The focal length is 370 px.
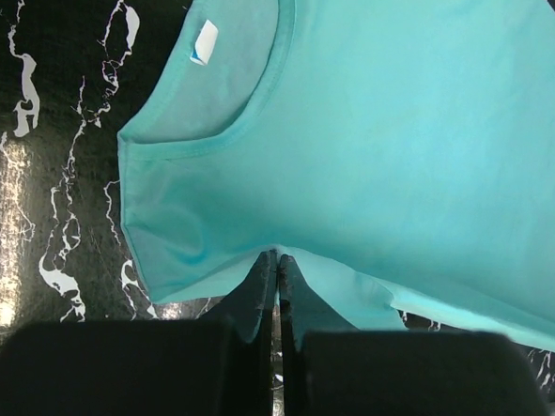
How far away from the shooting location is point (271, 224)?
0.324 meters

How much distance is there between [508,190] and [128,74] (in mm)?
435

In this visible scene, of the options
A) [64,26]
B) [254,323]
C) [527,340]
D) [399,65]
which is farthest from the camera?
[527,340]

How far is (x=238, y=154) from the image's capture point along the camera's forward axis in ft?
0.983

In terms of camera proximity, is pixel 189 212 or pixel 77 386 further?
pixel 189 212

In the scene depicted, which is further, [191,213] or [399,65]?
[399,65]

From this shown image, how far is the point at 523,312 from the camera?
1.593 ft

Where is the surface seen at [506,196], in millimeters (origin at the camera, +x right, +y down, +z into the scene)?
(283, -14, 443)

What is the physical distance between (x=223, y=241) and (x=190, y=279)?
0.134 feet

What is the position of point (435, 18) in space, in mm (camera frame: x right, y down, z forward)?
(153, -184, 354)

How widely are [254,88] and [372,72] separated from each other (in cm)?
11.6

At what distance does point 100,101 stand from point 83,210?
7.8 cm

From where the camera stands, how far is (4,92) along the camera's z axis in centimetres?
23.5

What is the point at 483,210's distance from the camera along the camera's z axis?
43.0cm

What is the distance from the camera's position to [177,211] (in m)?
0.289

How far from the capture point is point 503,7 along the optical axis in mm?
386

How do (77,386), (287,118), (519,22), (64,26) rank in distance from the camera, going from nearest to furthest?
(77,386) → (64,26) → (287,118) → (519,22)

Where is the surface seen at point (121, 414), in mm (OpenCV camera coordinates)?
(-12, 16, 29)

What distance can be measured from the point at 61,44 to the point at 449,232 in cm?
40.0

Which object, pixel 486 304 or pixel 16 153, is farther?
pixel 486 304

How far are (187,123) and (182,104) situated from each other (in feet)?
0.046

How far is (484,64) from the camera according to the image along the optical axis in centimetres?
38.9

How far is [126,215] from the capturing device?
0.275 m
